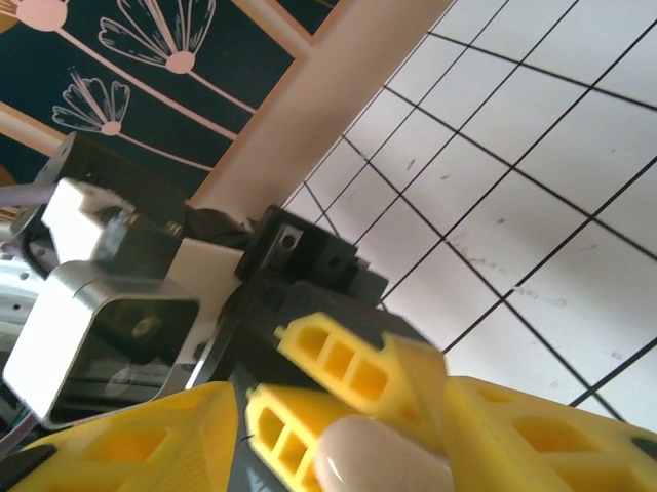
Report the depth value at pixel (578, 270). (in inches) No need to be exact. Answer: roughly 13 in
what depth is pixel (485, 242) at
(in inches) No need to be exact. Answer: roughly 16 in
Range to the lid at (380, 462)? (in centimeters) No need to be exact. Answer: roughly 9 cm
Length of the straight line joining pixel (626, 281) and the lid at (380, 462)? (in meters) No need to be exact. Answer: roughly 0.30 m
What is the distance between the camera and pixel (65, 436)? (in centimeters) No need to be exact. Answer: roughly 7 cm
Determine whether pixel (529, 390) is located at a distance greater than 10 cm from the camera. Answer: yes
